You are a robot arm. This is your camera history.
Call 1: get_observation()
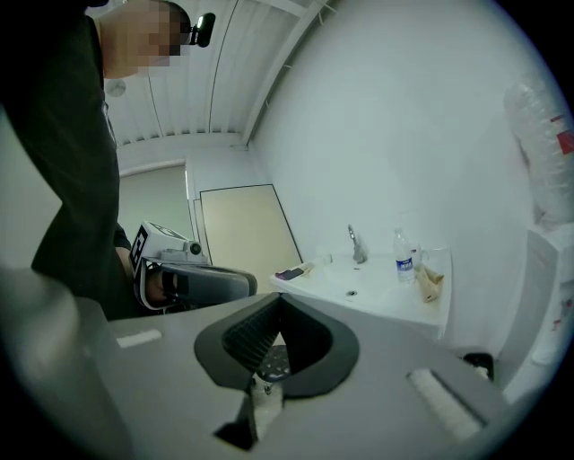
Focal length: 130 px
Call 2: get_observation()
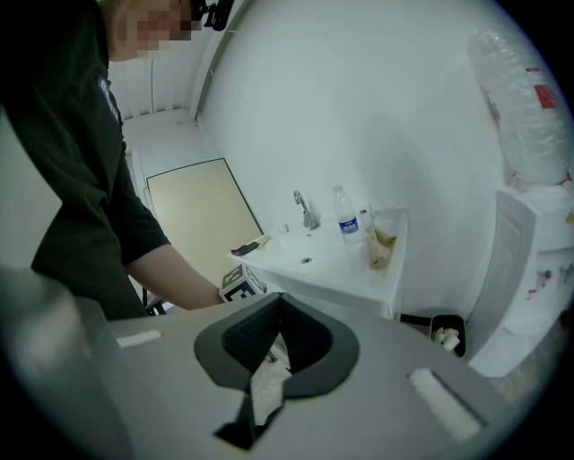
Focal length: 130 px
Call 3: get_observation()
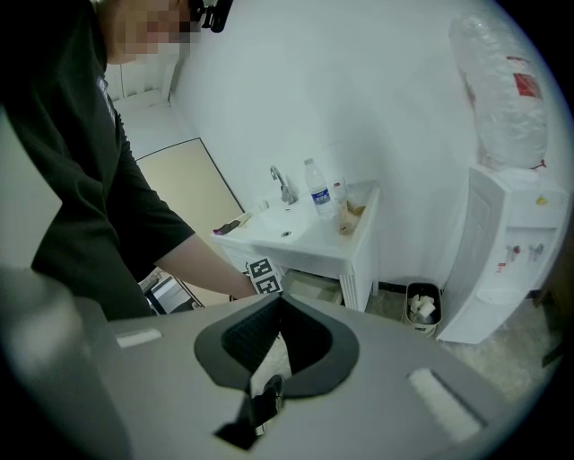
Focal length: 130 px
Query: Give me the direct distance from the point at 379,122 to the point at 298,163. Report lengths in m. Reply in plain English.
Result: The real-world distance between the point at 379,122 and the point at 298,163 is approximately 0.48 m.
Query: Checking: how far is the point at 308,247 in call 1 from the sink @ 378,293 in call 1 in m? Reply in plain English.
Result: The real-world distance between the point at 308,247 in call 1 and the sink @ 378,293 in call 1 is approximately 0.87 m.
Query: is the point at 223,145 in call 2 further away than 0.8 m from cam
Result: Yes.
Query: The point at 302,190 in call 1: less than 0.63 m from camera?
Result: No.
